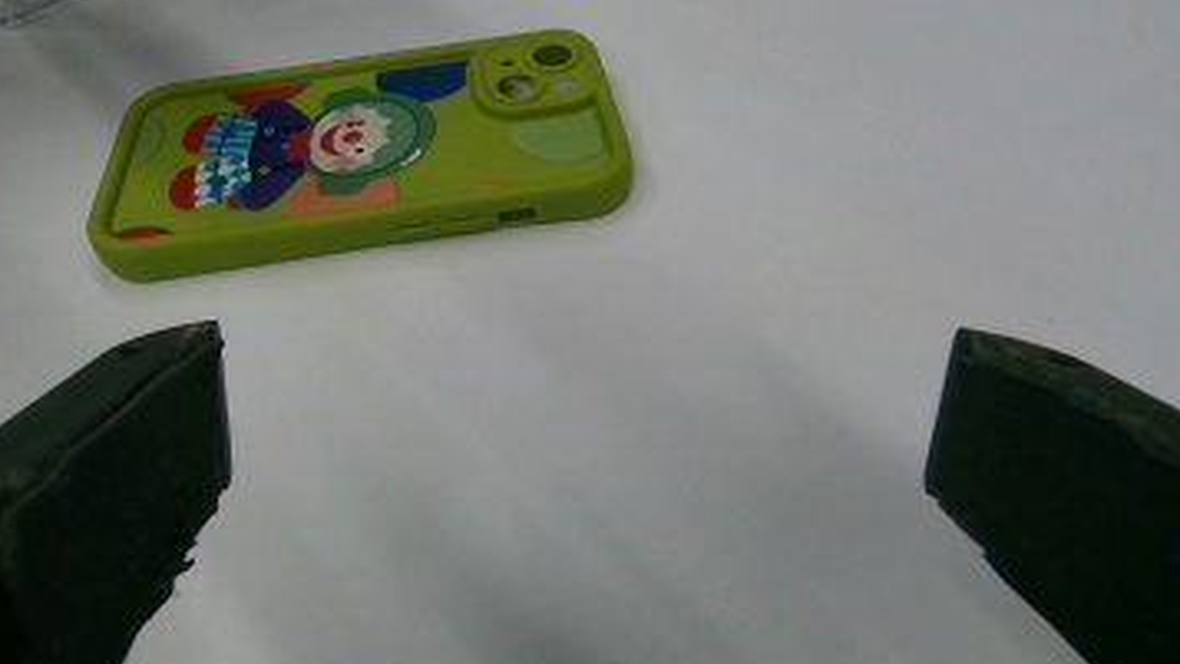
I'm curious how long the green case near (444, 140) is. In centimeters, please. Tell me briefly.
Measured end to end, the green case near (444, 140) is approximately 15.1 cm.
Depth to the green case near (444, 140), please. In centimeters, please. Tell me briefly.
Looking through the camera, the green case near (444, 140) is about 20.9 cm away.
